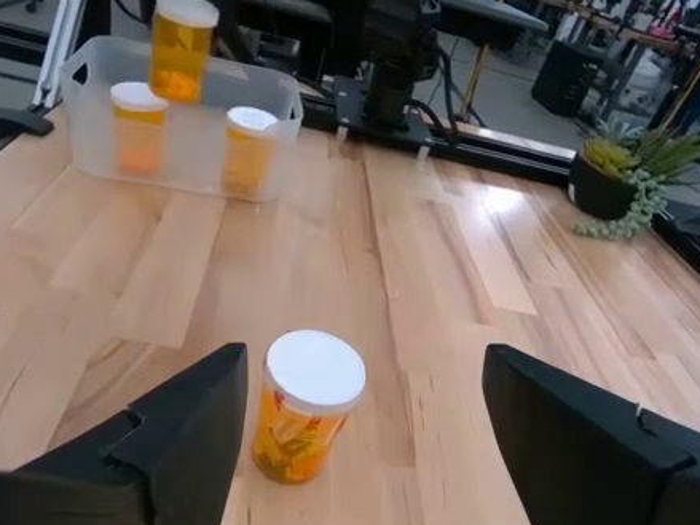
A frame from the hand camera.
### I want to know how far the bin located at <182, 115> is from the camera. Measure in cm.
approximately 43.8 cm

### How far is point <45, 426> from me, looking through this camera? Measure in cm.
approximately 24.3 cm

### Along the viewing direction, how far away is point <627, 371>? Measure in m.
approximately 0.410 m

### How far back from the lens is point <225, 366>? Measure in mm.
approximately 91 mm

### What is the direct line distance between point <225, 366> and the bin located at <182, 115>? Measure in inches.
approximately 15.6 in

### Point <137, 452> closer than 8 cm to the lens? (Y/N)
Y

